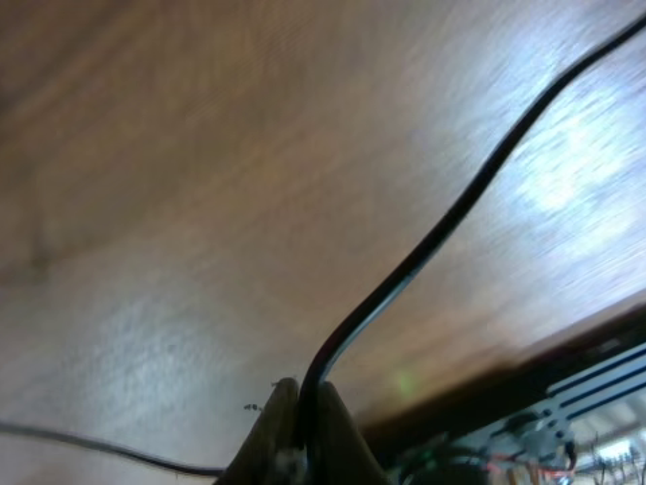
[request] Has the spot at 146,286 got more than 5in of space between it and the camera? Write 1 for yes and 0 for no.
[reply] 1
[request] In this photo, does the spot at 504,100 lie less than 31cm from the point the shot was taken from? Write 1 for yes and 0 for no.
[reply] 1
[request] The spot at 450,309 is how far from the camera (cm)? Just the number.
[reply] 27.9
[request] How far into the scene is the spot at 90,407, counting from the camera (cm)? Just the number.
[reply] 29.5
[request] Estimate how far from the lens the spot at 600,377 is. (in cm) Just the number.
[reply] 29.9
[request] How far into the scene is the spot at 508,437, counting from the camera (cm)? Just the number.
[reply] 31.4
